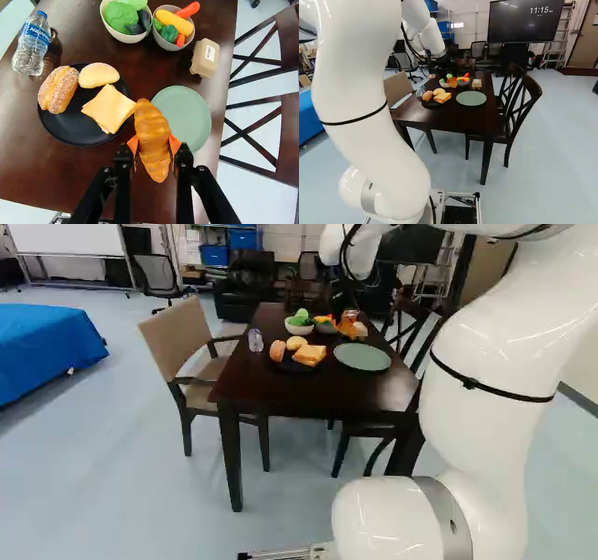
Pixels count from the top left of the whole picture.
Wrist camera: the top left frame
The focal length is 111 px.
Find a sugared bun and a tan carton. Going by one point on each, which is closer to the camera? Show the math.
Sugared bun: at (58, 89), depth ≈ 27.9 cm
Tan carton: at (204, 58), depth ≈ 40.5 cm
Comparison: 27.9 < 40.5
Closer to the camera: sugared bun
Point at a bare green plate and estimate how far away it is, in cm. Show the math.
Position in the image: (189, 114)
Edges: (168, 87), (205, 142)
Size in the image = sqrt((205 - 168)^2 + (142 - 87)^2) = 66 px
Physical size ≈ 24.7 cm
Distance = focal length * physical size / size in the image = 111 * 24.7 / 66 = 41.5 cm
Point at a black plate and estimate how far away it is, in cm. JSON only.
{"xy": [70, 133], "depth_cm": 31.8}
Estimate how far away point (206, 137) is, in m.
0.419
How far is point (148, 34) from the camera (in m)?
0.435
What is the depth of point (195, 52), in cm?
43.1
